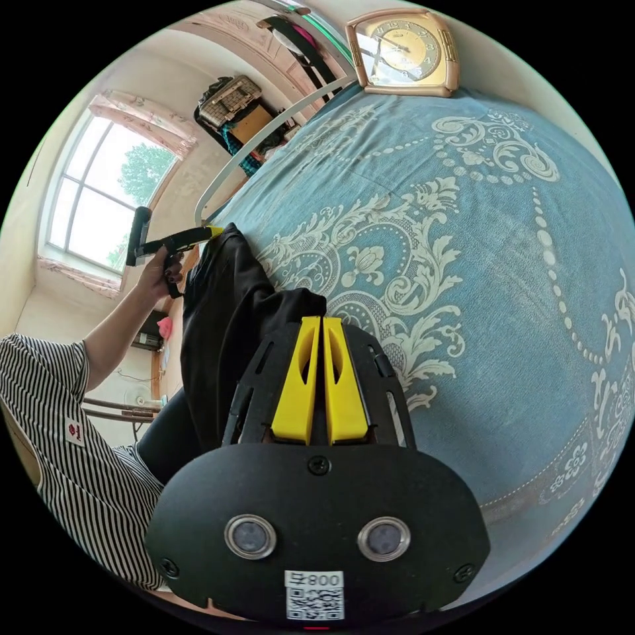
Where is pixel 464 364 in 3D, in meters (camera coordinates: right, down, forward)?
(0.139, 0.040, 0.144)

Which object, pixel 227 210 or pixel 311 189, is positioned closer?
pixel 311 189

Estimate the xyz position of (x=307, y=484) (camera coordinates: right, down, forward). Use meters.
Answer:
(-0.004, 0.045, 0.040)

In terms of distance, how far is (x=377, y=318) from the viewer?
0.21 m

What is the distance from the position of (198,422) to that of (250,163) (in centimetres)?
264.1

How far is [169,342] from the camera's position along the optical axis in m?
2.82

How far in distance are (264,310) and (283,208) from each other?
278 mm

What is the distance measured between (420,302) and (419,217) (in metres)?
0.12

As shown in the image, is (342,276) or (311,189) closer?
(342,276)

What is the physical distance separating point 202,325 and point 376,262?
365 millimetres

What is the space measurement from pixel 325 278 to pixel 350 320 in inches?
3.07

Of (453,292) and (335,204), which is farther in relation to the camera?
(335,204)

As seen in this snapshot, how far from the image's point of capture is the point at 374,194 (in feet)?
0.81

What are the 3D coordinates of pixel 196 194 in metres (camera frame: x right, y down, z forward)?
(-1.954, -2.005, 2.120)

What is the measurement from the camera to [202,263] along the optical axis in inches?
16.24

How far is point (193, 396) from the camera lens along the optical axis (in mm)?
316

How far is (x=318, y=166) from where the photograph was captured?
357mm

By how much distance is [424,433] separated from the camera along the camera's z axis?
14.7 cm

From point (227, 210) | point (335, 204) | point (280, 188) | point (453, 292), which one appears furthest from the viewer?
point (227, 210)

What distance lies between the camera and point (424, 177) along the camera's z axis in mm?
204

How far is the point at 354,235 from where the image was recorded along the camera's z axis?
25.1 centimetres

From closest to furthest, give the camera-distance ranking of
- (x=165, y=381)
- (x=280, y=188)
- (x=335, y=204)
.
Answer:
(x=335, y=204) → (x=280, y=188) → (x=165, y=381)

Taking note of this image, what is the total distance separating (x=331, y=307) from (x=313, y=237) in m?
0.14
